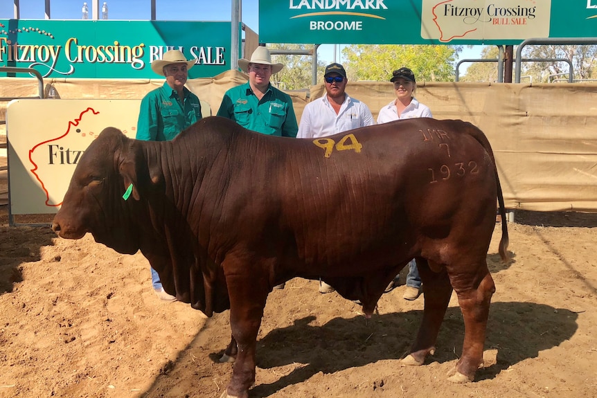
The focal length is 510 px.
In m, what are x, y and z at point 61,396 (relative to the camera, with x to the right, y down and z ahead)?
(-1.53, 1.28, 3.29)

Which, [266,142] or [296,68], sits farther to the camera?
[296,68]

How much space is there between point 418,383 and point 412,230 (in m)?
1.06

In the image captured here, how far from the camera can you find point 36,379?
11.4 feet

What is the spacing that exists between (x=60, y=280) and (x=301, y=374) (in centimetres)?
292

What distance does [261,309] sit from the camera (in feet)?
10.6

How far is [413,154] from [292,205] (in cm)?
86

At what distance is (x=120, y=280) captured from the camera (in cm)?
533

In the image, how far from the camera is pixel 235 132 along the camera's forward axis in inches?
131

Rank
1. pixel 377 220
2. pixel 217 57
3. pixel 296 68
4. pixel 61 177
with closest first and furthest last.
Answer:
pixel 377 220
pixel 61 177
pixel 217 57
pixel 296 68

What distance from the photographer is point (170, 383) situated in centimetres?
346

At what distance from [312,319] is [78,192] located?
7.65 feet

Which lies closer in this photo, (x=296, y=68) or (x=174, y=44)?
(x=174, y=44)

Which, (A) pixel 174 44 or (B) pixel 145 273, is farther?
(A) pixel 174 44

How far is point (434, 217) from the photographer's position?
3312 mm

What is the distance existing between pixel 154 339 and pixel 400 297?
7.94 feet

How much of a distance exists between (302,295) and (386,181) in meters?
2.16

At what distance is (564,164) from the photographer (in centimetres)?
813

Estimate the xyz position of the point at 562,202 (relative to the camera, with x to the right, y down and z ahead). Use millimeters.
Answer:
(4239, 56, 8195)

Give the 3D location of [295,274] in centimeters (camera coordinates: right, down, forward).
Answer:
(-2, 51, 345)

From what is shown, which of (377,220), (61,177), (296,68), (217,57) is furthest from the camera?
(296,68)

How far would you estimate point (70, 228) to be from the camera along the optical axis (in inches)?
120

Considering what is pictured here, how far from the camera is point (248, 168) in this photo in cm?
319
